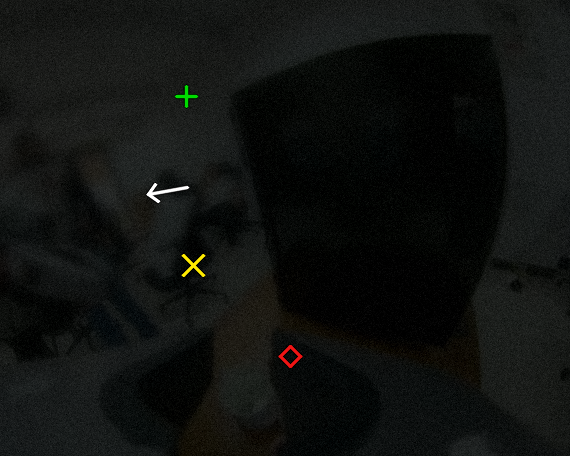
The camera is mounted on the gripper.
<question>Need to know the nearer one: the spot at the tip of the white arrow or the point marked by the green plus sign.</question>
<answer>The point marked by the green plus sign</answer>
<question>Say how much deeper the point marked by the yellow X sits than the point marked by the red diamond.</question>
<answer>1.08 metres</answer>
